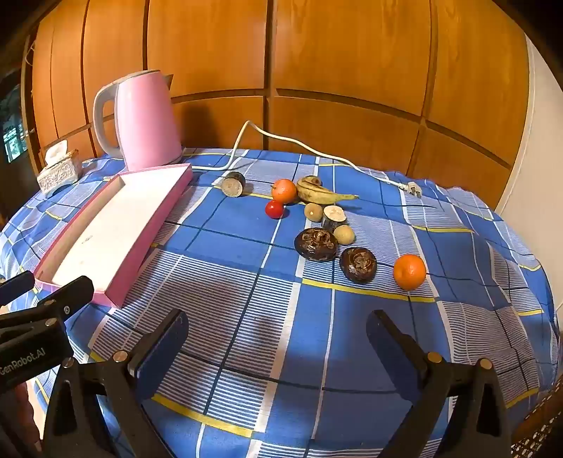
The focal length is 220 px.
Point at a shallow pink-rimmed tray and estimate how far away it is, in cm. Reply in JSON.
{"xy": [104, 243], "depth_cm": 24.1}
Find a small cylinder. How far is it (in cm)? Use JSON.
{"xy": [333, 215], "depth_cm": 28.4}
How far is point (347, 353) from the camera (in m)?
0.163
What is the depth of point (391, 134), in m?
0.425
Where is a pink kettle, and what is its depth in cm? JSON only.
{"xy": [145, 124], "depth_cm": 33.6}
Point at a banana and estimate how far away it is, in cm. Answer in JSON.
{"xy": [309, 190], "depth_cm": 29.9}
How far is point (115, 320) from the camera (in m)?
0.163
